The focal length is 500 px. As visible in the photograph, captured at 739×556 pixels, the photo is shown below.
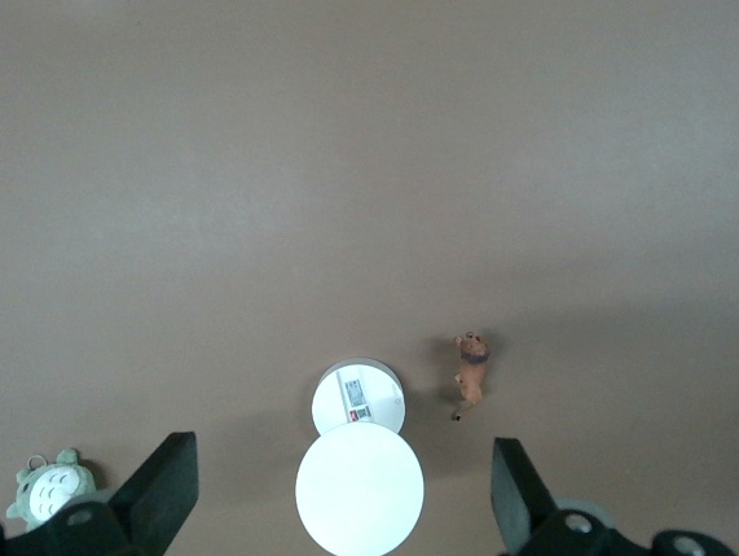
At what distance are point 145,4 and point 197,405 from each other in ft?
1.679

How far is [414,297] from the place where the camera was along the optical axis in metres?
0.654

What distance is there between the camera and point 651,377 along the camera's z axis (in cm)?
66.3

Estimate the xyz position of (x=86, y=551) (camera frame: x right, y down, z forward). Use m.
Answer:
(-0.052, 0.050, 0.093)

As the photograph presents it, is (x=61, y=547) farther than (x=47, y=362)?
No

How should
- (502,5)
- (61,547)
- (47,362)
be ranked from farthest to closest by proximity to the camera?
1. (47,362)
2. (502,5)
3. (61,547)

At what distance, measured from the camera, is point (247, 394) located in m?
0.666

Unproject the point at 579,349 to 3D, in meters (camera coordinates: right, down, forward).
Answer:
(0.278, 0.095, 0.660)

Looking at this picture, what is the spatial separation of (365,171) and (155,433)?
1.456 feet

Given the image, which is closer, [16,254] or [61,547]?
[61,547]

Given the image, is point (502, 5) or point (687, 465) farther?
point (687, 465)

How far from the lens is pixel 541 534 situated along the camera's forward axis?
0.102m

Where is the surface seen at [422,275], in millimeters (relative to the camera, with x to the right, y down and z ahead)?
(69, -3, 652)

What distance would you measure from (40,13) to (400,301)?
0.573 metres

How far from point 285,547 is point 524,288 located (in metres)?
0.478

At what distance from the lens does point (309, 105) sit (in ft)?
2.071

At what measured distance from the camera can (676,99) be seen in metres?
0.630

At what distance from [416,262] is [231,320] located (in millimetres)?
253

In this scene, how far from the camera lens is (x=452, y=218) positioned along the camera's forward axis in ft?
2.115

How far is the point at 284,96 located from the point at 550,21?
348 millimetres

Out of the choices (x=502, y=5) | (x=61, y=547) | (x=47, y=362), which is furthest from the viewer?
(x=47, y=362)

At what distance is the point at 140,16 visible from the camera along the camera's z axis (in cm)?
62.1

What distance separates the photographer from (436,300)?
65.5 centimetres
